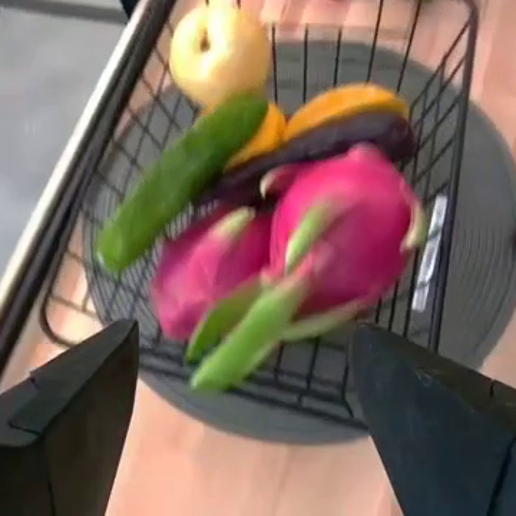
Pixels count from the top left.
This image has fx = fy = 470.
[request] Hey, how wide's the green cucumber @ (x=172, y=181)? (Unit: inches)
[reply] roughly 1.4 in
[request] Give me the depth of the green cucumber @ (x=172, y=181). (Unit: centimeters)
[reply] 30.8 cm from the camera.
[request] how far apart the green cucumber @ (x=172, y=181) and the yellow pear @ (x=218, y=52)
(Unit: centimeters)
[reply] I get 9.9 cm.
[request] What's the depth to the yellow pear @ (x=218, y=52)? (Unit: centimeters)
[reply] 32.2 cm from the camera.
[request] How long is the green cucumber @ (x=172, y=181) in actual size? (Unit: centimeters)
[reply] About 15.5 cm.
